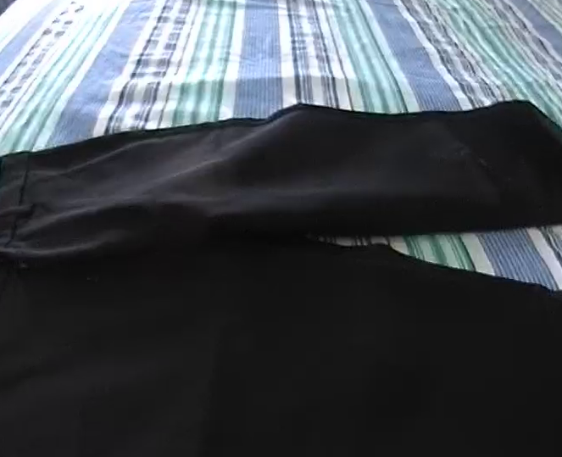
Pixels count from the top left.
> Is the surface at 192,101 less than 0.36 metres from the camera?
No.
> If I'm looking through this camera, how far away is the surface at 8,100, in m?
0.623 metres.
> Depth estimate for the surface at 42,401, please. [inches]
11.2 inches.
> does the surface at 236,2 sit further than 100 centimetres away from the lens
No.
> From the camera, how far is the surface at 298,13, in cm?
79.5 centimetres.
